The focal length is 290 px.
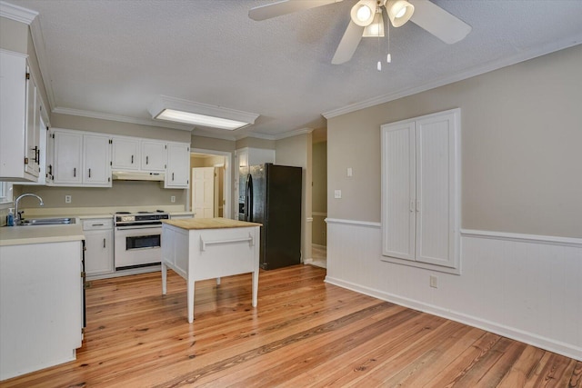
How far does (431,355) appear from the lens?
7.30 feet

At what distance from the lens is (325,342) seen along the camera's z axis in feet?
7.90

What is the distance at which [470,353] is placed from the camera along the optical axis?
225 cm

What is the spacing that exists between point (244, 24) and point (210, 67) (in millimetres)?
829

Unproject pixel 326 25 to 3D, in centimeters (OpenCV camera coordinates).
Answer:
(25, -119, 207)

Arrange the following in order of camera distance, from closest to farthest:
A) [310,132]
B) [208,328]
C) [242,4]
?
1. [242,4]
2. [208,328]
3. [310,132]

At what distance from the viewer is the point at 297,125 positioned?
4.99m

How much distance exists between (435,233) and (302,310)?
1576mm

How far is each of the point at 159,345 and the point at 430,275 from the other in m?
2.62

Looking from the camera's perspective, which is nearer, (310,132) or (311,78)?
(311,78)

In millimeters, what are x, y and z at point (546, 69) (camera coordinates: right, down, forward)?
(2071, -1008, 2373)

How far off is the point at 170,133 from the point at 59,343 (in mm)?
3531

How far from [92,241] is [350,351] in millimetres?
3687

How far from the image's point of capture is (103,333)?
253cm

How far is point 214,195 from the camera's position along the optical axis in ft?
21.6

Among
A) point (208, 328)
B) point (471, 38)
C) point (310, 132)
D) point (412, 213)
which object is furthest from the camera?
point (310, 132)

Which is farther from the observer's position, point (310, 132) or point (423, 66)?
point (310, 132)

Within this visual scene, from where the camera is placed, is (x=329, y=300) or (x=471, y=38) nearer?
(x=471, y=38)

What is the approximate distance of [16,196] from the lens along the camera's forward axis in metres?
3.58

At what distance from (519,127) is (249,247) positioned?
273cm

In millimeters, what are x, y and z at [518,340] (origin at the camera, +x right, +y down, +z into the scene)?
(1900, 1221, 2447)

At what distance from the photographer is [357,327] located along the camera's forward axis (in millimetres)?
2689

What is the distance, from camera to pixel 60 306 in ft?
6.76
